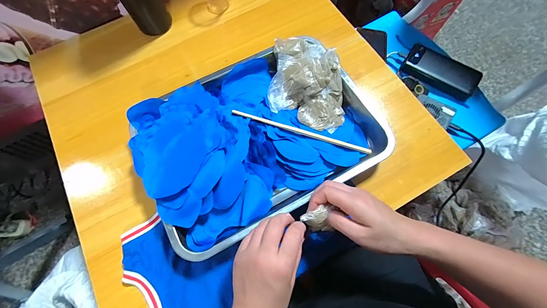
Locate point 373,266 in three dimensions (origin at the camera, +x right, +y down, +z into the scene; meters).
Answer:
(0.171, 0.192, 0.417)

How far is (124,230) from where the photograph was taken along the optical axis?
1.236 ft

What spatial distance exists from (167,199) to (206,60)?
31.1 cm

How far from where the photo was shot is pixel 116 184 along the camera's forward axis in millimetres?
417

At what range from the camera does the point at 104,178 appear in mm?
421

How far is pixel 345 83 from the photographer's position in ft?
1.39

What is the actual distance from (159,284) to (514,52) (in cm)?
232.7

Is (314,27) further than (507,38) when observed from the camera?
No

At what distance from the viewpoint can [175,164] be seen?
34.9 centimetres

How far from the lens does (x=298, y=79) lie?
15.76 inches

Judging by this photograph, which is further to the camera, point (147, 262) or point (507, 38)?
point (507, 38)

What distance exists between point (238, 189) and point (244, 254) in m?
0.10

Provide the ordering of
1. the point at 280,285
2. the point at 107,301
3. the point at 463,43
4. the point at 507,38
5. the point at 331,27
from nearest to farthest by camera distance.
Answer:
the point at 280,285 < the point at 107,301 < the point at 331,27 < the point at 463,43 < the point at 507,38

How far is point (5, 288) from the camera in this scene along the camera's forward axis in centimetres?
56.8

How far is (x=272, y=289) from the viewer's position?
0.25 meters

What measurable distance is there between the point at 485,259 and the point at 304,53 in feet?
1.27

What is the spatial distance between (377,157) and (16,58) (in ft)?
2.53

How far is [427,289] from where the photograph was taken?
0.39 m

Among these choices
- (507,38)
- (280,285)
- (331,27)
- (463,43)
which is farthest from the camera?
(507,38)

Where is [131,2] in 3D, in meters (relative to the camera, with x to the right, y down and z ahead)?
(-0.277, -0.294, 0.475)

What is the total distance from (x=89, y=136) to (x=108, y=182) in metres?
0.10

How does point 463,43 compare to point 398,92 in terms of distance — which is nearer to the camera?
point 398,92

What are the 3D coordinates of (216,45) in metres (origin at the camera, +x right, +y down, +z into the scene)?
(-0.124, -0.236, 0.534)
